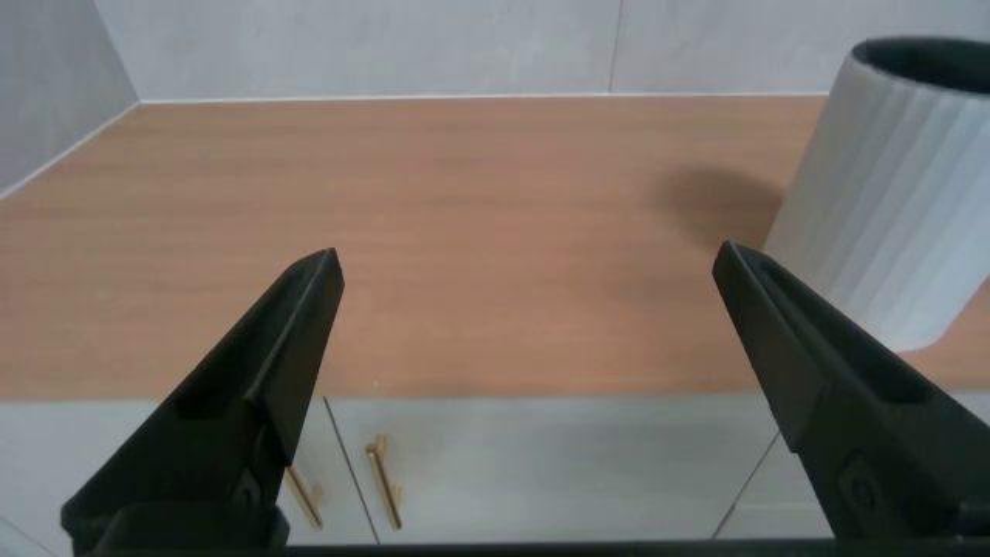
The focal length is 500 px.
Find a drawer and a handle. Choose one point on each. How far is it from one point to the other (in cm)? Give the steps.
Drawer: pixel (511, 469), depth ≈ 44.9 cm
Handle: pixel (376, 447), depth ≈ 41.2 cm
Offset in the image plane ≈ 11.7 cm
Depth offset = 44.9 - 41.2 = 3.7 cm
Total distance = sqrt(offset in the image plane^2 + depth offset^2) = sqrt(11.7^2 + 3.7^2) = 12.3 cm
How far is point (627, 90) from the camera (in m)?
0.816
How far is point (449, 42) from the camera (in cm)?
75.7
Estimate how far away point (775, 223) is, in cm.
41.9
